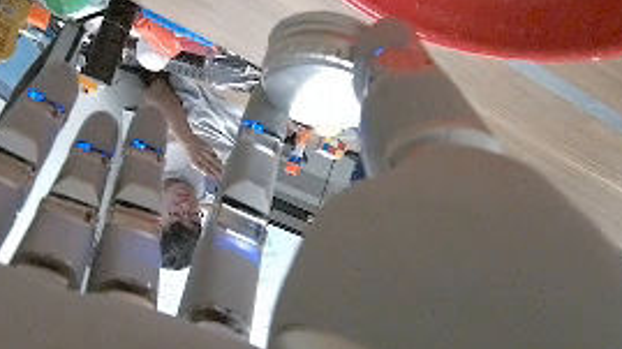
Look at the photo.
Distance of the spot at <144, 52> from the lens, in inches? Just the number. 38.7
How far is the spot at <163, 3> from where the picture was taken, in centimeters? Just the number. 49.8
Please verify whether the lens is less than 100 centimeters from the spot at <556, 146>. Yes.
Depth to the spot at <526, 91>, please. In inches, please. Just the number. 17.2
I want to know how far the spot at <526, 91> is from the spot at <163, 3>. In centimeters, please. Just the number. 33.4
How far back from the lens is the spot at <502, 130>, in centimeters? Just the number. 53.5
